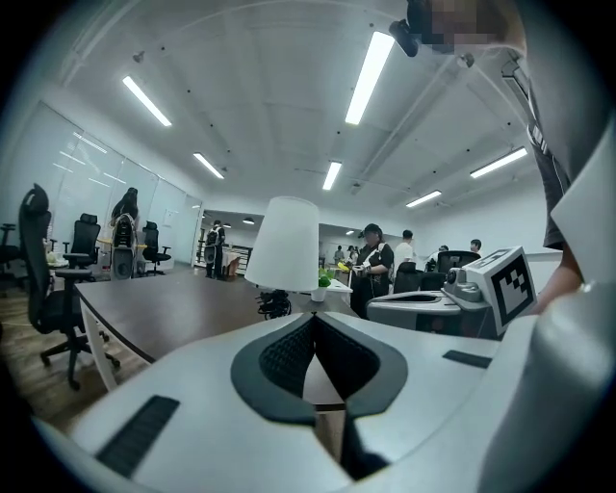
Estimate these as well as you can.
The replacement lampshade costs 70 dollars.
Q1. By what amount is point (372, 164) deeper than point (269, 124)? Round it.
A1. 0.6 m

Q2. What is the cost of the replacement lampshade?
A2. The replacement lampshade costs 70 dollars.

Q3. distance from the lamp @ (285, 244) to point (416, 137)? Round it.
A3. 3.5 m

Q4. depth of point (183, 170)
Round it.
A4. 3.1 m

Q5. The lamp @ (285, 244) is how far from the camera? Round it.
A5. 0.3 m

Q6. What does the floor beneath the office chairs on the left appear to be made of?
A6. Wood or wood-effect planks

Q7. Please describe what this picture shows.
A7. The picture shows a wide-angle view of a bright indoor workspace with a gripper in the foreground, a white lampshade near a dark tabletop, black office chairs, and several people standing in the room.

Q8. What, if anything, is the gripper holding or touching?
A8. The gripper does not appear to be holding anything.

